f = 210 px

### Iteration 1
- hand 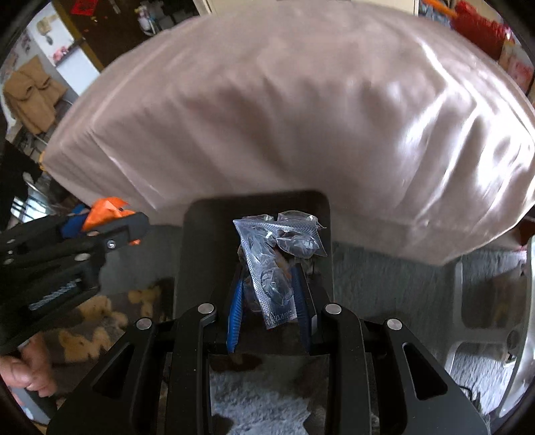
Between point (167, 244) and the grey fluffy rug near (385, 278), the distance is 54.6 centimetres.
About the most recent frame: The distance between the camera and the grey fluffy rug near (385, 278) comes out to 38.6 centimetres.

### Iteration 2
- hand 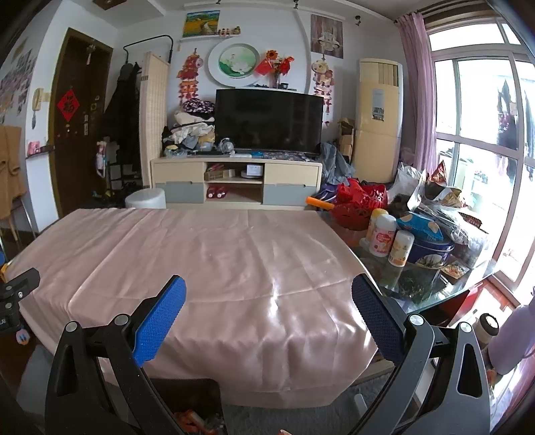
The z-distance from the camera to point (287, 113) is 186.5 centimetres.
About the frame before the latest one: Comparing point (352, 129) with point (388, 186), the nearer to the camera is point (352, 129).
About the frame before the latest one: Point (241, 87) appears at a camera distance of 12.2 centimetres.
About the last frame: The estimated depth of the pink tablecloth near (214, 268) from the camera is 40.6 centimetres.
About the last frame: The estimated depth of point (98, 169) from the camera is 172.0 centimetres.
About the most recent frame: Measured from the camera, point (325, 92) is 188.6 centimetres away.
